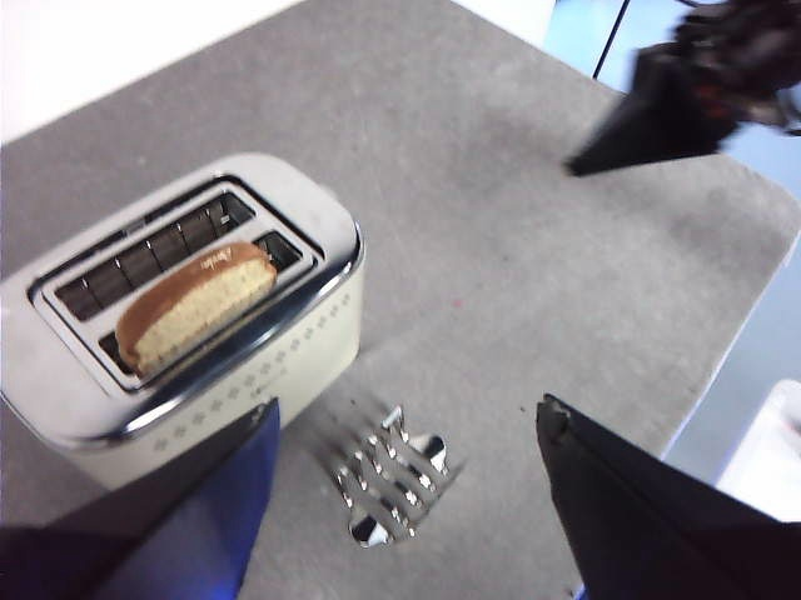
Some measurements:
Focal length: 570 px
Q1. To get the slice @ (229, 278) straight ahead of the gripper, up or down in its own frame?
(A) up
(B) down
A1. B

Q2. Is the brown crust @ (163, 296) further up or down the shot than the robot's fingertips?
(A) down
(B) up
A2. B

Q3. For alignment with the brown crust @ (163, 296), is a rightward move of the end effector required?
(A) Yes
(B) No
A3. B

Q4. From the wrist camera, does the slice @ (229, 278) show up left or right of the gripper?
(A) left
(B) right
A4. A

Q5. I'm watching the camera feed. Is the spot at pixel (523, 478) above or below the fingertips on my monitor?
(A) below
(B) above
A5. A

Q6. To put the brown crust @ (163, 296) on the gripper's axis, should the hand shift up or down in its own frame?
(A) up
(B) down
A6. B

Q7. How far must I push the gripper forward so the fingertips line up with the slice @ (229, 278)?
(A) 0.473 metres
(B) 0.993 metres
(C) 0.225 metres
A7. C

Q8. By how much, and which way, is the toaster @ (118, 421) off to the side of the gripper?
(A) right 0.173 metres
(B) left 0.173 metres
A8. B

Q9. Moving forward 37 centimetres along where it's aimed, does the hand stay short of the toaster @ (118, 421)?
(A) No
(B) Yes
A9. A

